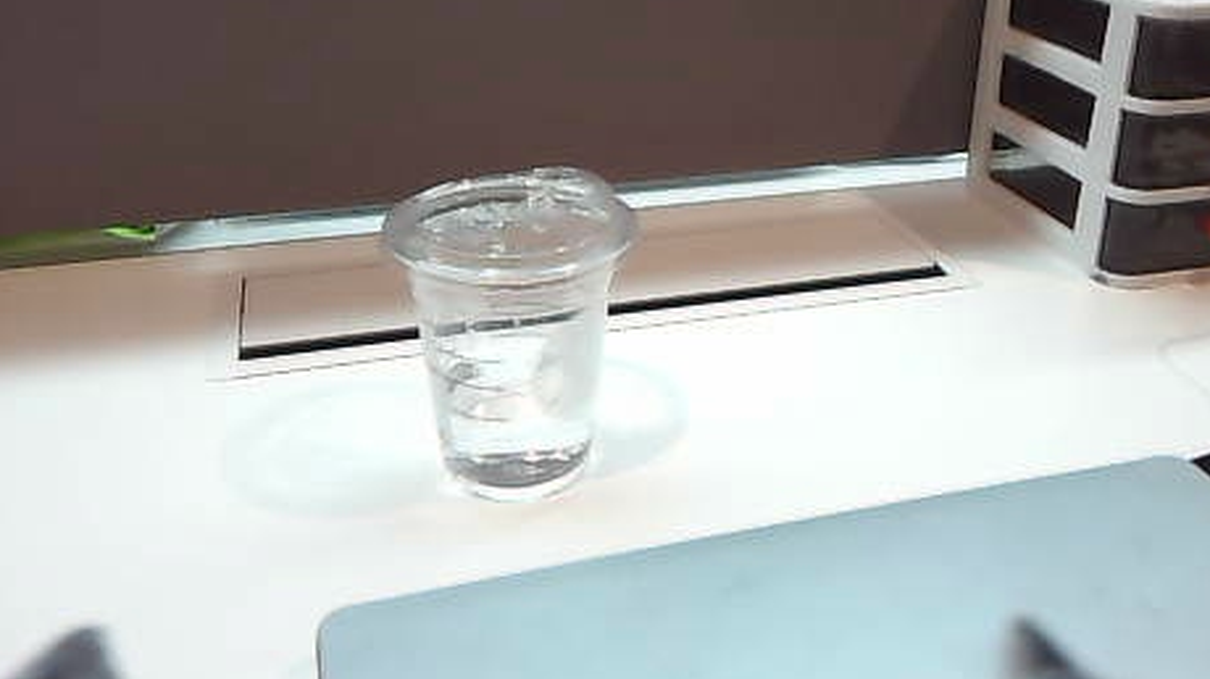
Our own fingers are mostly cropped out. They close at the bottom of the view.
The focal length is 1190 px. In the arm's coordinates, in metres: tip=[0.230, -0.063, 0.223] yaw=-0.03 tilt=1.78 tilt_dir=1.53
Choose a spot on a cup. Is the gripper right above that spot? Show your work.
Cup: pixel (508, 330)
Going straight down, the gripper lands: below the picture
Offset right in the picture ≈ -0.050 m
Offset up in the picture ≈ 0.314 m
Picture right, in the arm's axes = (cos(yaw), sin(yaw)) = (cos(-0.03), sin(-0.03)) = (1.000, -0.030)
Picture up, in the arm's axes = (-sin(yaw), cos(yaw)) = (0.030, 1.000)
Move = offset right · picture right + offset up · picture up = -0.050 · (1.000, -0.030) + 0.314 · (0.030, 1.000) = (-0.041, 0.316) m
New position = tip + move = (0.230, -0.063) + (-0.041, 0.316) = (0.189, 0.253) m
Length of the move = √((-0.041)² + 0.316²) = 0.319 m
Lined up (within 0.02 m)? 0.319 ≥ 0.02, so no
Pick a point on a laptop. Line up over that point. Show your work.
Laptop: pixel (856, 661)
Going straight down, the gripper lands: below the picture
Offset right in the picture ≈ 0.063 m
Offset up in the picture ≈ 0.221 m
Picture right, in the arm's axes = (cos(yaw), sin(yaw)) = (cos(-0.03), sin(-0.03)) = (1.000, -0.030)
Picture up, in the arm's axes = (-sin(yaw), cos(yaw)) = (0.030, 1.000)
Move = offset right · picture right + offset up · picture up = 0.063 · (1.000, -0.030) + 0.221 · (0.030, 1.000) = (0.070, 0.219) m
New position = tip + move = (0.230, -0.063) + (0.070, 0.219) = (0.300, 0.156) m
Length of the move = √(0.070² + 0.219²) = 0.230 m
Lined up before the move (within 0.02 m)? 0.230 ≥ 0.02, so no
